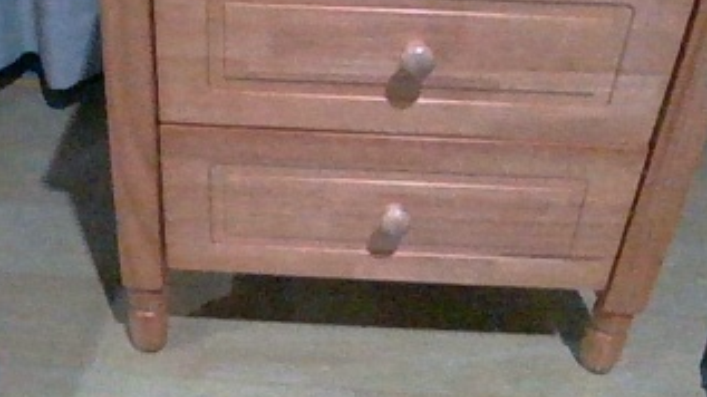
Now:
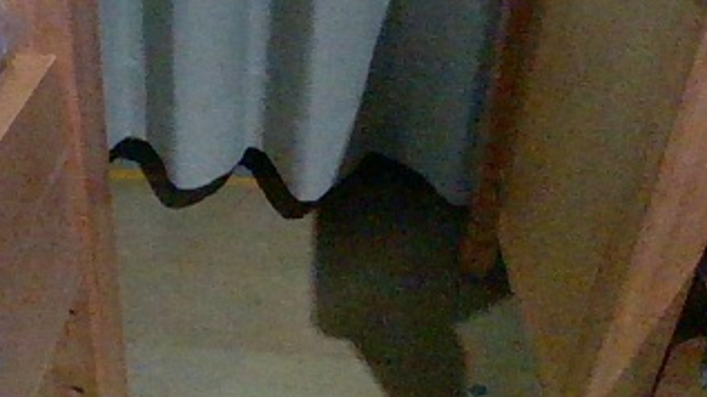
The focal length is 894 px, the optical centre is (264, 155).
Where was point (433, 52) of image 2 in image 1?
hidden
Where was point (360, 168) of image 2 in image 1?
hidden
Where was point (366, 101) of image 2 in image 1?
hidden
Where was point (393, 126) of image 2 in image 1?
hidden
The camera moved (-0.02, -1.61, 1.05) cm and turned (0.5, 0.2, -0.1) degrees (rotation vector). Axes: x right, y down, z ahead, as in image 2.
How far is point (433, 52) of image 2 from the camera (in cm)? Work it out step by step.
Same point in image 1: hidden, so can't triangulate
Estimated depth ≈ 92.8 cm
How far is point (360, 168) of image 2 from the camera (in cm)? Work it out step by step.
Same point in image 1: hidden, so can't triangulate
Estimated depth ≈ 112.0 cm
